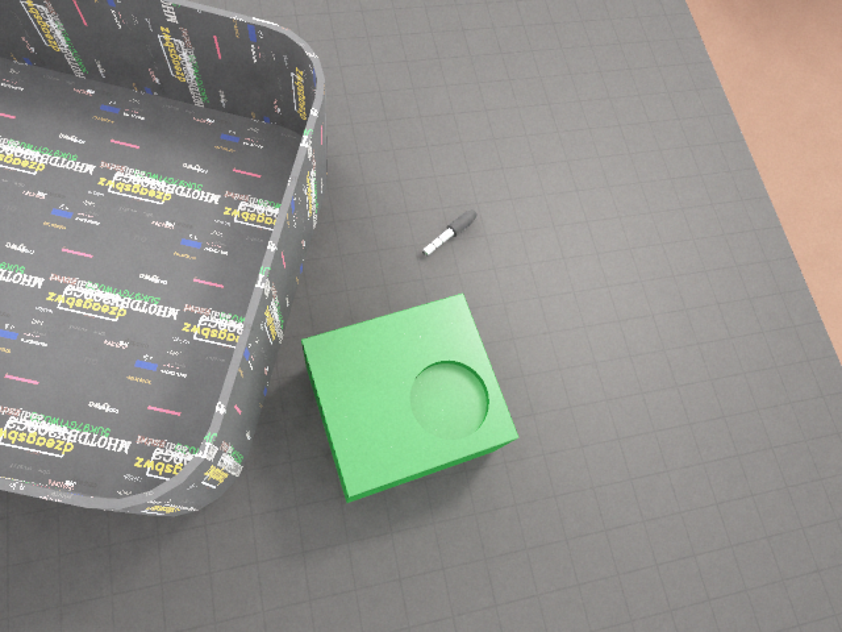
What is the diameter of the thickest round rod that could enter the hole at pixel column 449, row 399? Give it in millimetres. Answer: 49
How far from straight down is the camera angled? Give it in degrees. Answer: 21
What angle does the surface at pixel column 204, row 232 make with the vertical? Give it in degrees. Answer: 90
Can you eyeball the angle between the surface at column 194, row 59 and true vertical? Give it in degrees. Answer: 0
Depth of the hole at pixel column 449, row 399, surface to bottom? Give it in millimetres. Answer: 7
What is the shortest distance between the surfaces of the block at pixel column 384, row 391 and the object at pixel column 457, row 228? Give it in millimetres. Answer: 56
